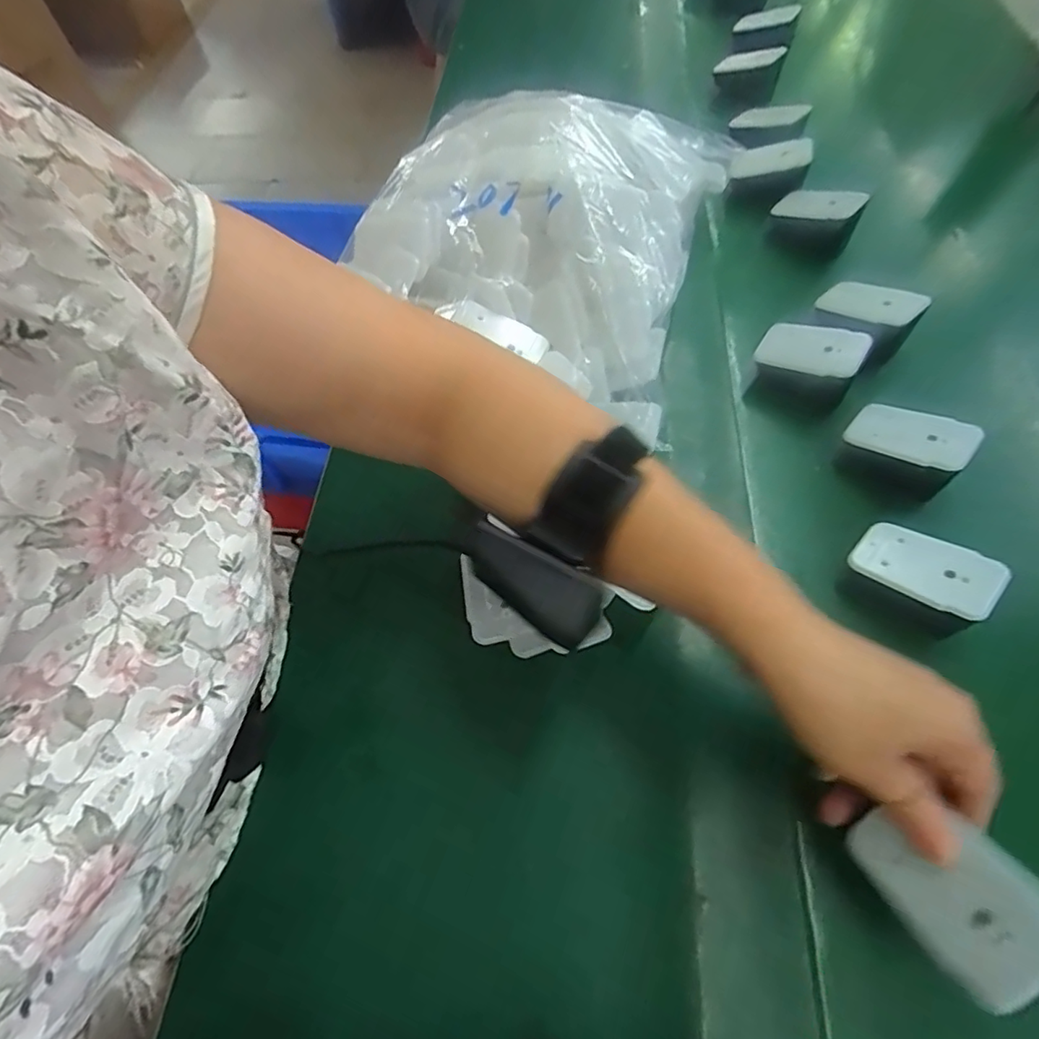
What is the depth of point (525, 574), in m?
0.244
